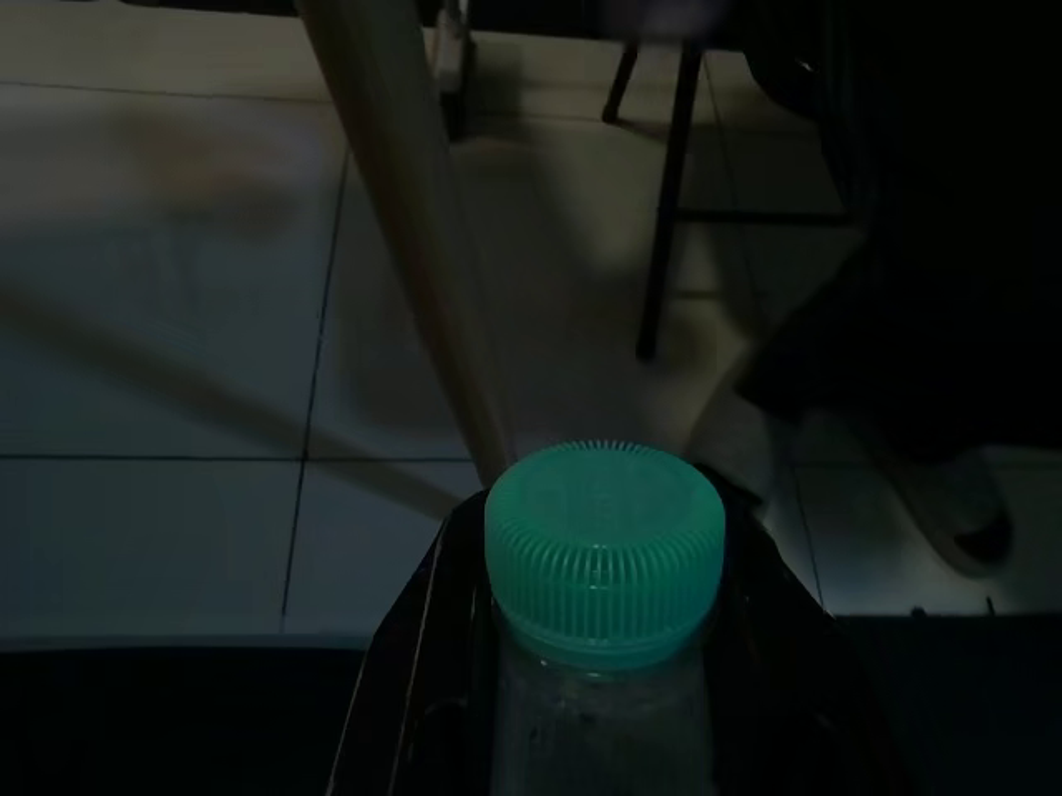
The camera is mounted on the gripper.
Looking at the picture, what's the actual width of the green ribbed cap at x=606, y=548?
a. 25 millimeters
b. 44 millimeters

a. 25 millimeters

